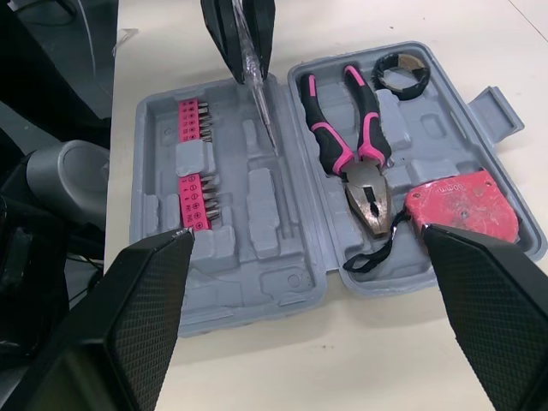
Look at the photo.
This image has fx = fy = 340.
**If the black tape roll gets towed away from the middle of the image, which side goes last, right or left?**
left

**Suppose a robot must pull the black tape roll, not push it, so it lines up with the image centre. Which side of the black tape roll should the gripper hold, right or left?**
left

